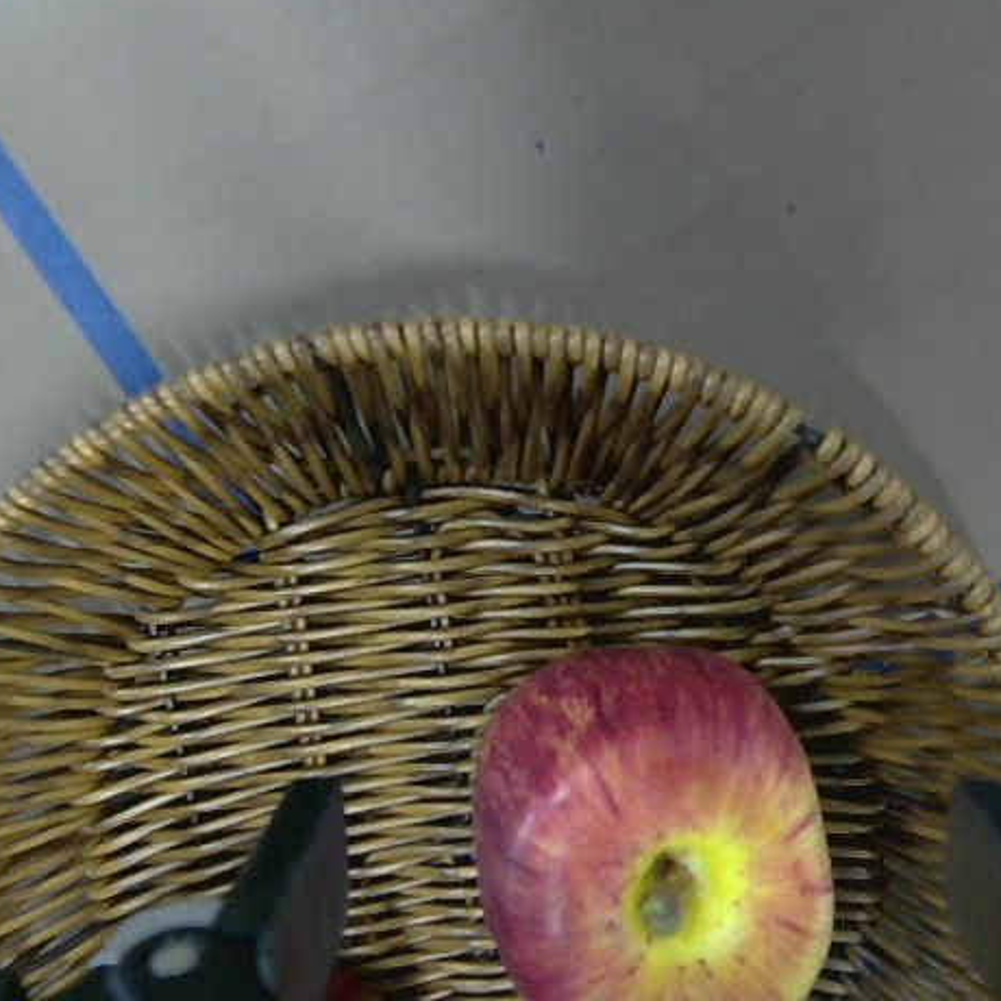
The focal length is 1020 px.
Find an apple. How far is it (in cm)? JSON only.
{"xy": [649, 828], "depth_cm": 18.3}
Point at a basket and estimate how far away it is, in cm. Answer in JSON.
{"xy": [492, 425], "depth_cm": 21.0}
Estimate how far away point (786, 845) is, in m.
0.19
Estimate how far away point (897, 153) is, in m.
0.22
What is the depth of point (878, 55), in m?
0.22
